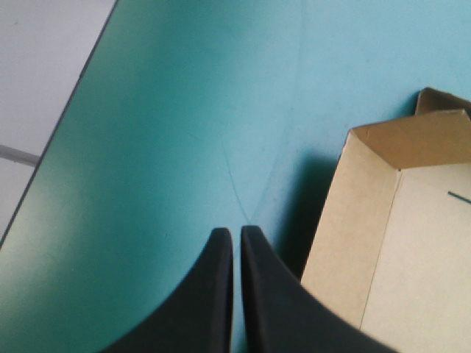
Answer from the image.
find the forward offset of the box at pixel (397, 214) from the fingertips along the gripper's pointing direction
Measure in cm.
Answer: 22.5 centimetres
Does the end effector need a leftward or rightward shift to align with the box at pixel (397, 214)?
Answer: Right
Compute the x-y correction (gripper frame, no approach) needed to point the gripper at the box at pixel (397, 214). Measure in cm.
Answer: Right 16.8 centimetres; down 11.3 centimetres
